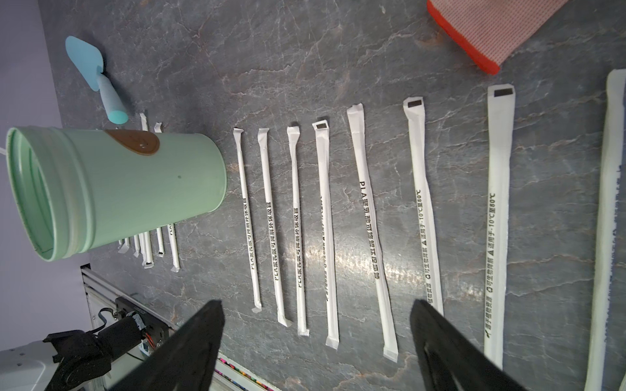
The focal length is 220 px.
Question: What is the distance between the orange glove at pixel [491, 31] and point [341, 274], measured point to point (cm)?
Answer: Looks like 22.1 centimeters.

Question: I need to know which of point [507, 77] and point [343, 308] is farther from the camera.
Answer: point [343, 308]

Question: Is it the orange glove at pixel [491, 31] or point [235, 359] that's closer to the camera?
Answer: The orange glove at pixel [491, 31] is nearer the lens.

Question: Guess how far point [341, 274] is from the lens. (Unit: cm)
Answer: I'd estimate 23.5 centimeters.

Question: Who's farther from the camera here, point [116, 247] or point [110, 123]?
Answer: Point [116, 247] sits farther back.

